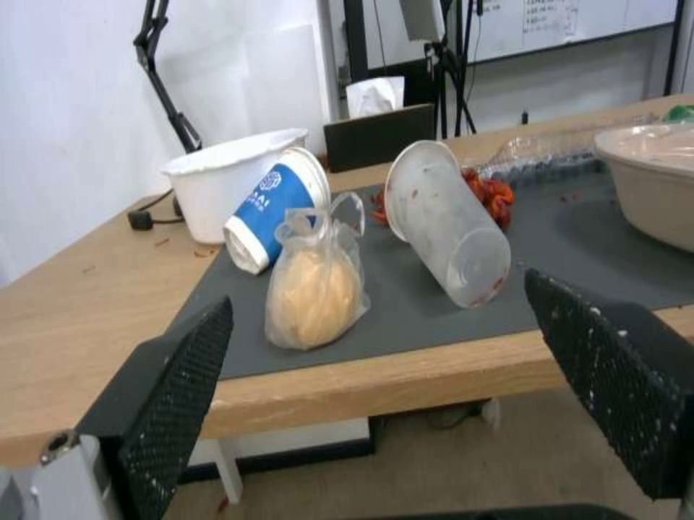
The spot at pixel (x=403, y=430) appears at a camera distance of 49.2 in.
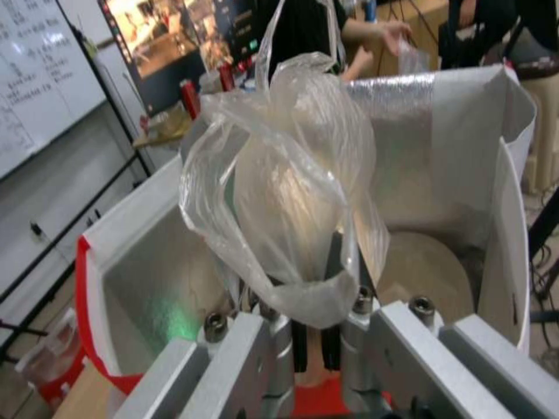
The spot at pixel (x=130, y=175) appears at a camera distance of 113.7 in.
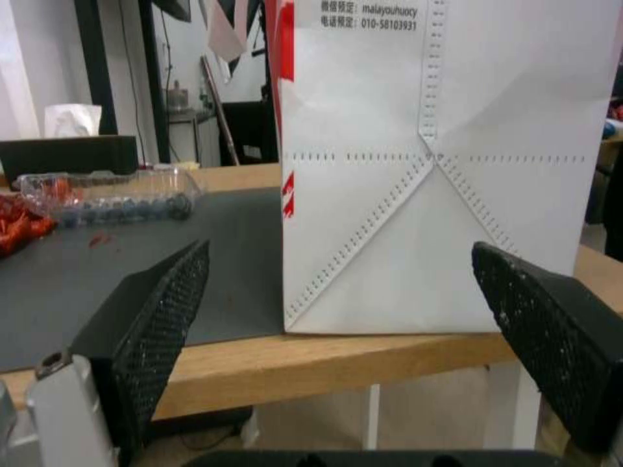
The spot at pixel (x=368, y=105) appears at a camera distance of 7.0 in.
